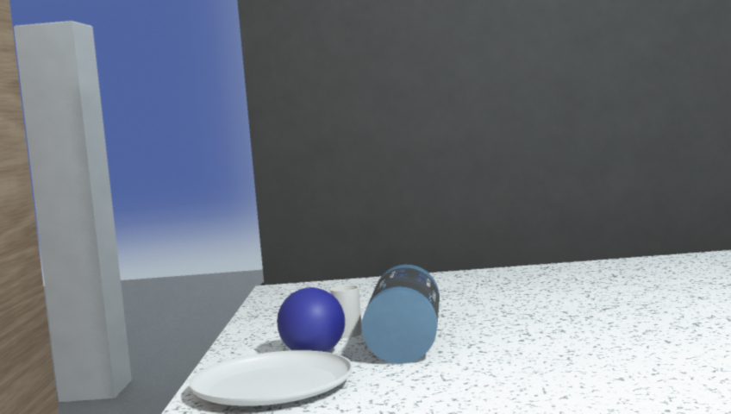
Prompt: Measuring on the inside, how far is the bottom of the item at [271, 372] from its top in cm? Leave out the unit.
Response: 1.1

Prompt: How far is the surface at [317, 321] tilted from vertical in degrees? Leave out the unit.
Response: 12

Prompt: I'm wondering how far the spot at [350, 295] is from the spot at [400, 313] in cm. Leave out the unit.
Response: 12.5

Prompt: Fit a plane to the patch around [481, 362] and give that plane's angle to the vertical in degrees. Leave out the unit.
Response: 90

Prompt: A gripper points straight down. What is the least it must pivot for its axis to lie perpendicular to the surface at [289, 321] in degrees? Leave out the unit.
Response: 76

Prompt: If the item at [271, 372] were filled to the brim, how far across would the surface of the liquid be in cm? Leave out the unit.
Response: 13.9

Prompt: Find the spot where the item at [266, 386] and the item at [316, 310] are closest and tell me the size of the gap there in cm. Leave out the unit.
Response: 0.7

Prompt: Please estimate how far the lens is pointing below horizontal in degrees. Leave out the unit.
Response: 6

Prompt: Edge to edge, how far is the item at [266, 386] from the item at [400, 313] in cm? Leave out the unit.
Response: 2.6

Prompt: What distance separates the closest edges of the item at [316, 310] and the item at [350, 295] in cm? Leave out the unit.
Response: 3.2

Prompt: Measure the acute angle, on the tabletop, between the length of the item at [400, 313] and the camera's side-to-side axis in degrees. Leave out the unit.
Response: 84

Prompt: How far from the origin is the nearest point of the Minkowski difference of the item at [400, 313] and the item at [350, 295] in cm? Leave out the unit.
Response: 1.4

